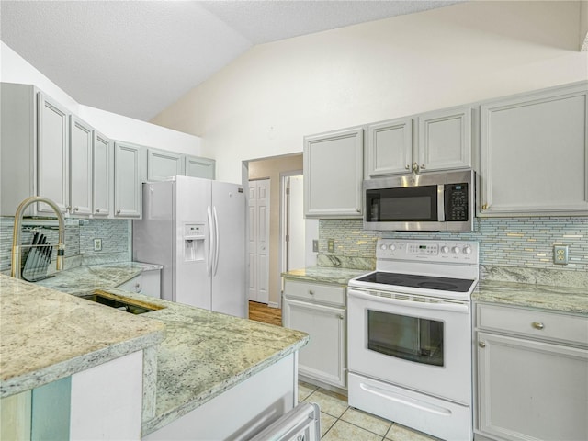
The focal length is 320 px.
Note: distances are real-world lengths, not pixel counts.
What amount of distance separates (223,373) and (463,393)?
65.9 inches

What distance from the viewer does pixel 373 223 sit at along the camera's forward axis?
2385 millimetres

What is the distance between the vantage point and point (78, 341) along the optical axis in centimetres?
50

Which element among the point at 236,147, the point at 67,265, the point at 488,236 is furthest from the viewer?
the point at 236,147

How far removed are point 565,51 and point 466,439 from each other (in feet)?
8.14

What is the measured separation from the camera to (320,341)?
239cm

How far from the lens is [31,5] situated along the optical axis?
7.64ft

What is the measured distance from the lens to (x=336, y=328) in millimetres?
2309

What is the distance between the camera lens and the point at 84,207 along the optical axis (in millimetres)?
2473

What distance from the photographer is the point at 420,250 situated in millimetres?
2430

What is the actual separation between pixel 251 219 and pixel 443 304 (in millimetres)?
3717

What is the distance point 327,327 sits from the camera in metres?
2.35

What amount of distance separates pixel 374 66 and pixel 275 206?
8.53 feet

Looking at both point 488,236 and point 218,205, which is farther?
point 218,205

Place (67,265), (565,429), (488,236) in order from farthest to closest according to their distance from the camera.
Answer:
(67,265), (488,236), (565,429)

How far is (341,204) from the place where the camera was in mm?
2592

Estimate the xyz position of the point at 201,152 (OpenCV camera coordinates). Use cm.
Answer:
(-120, -89, 412)

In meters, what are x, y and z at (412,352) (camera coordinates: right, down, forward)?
(0.73, 0.82, 1.96)

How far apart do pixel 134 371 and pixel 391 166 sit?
7.12ft

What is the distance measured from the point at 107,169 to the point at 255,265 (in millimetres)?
2746

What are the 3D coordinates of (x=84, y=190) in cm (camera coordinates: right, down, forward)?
(-164, -23, 247)

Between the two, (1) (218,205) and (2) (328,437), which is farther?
(1) (218,205)
